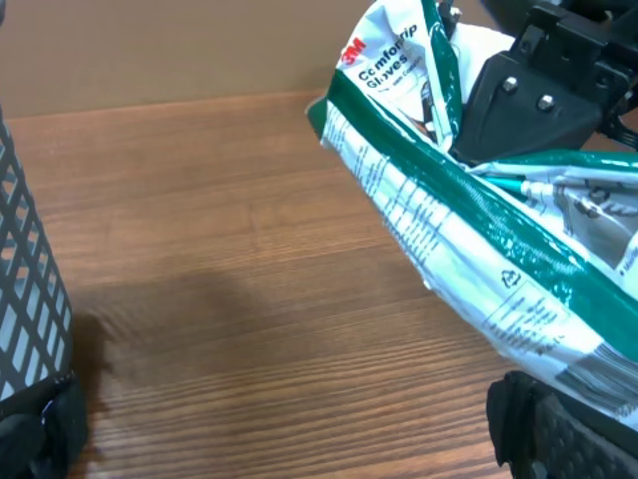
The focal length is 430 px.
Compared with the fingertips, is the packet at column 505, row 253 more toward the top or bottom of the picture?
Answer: top
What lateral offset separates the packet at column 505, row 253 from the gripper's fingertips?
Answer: 9.6 centimetres right
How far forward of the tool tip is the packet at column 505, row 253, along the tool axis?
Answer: 10.1 centimetres
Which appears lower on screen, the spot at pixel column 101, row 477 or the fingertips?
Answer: the spot at pixel column 101, row 477
